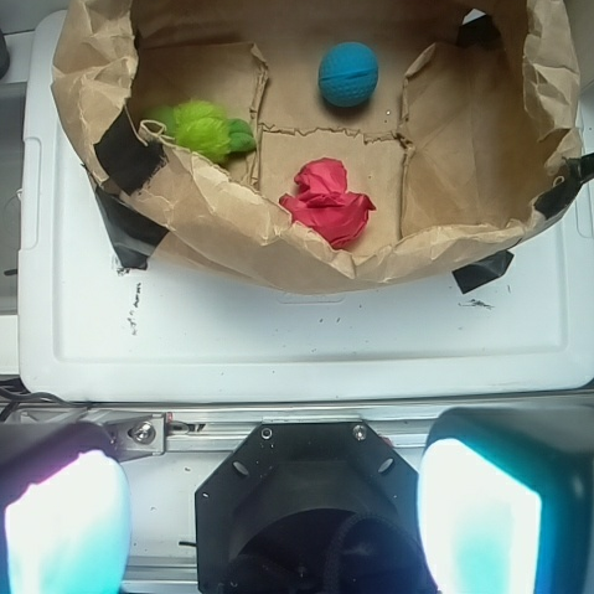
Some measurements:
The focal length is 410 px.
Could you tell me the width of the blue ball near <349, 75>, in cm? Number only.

3.9

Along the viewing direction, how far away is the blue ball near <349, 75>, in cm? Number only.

26.2

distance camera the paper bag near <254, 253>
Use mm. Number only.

175

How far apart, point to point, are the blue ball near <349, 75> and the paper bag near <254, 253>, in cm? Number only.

16.6

